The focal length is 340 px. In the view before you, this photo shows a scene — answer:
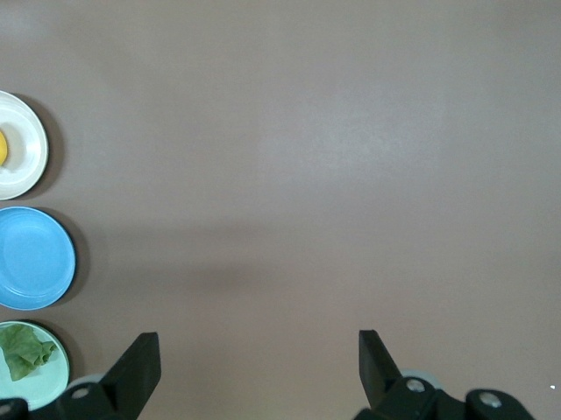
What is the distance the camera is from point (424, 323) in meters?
0.647

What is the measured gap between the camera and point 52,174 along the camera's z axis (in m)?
0.640

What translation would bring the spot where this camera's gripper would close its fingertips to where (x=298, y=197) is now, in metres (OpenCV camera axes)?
(0.040, -0.086, 0.467)

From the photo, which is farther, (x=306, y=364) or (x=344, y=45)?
(x=306, y=364)

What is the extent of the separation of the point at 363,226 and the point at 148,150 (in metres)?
0.424

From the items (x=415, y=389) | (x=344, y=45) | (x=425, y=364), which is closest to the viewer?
(x=415, y=389)

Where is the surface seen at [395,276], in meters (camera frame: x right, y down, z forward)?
(0.214, 0.124, 0.640)

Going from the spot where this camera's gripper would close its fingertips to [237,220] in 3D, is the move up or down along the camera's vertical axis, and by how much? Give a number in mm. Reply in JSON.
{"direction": "up", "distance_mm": 43}

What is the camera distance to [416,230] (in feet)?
2.067

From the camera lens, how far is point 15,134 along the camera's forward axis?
62.0 cm

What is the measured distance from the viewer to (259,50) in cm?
60.6

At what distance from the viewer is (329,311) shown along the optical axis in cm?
65.1

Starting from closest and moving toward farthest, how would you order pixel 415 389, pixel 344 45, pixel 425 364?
pixel 415 389 < pixel 344 45 < pixel 425 364

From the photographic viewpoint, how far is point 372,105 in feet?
2.000

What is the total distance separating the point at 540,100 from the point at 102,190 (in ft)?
2.681

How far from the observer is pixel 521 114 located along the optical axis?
603mm

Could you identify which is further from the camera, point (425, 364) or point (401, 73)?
point (425, 364)

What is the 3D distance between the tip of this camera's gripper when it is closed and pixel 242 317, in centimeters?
51.8

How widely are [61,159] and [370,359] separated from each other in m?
0.697

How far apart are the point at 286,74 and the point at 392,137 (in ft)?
0.732

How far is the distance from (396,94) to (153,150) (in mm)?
455

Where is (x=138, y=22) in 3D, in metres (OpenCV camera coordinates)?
(-0.260, -0.343, 0.608)

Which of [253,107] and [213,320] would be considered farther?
[213,320]

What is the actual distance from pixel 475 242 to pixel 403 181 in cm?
17.9

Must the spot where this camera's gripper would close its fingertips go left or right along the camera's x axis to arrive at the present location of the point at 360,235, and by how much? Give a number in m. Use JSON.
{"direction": "right", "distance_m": 0.157}

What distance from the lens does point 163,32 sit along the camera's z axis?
0.608 metres

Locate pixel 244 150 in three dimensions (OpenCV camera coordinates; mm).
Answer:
(-69, -113, 625)
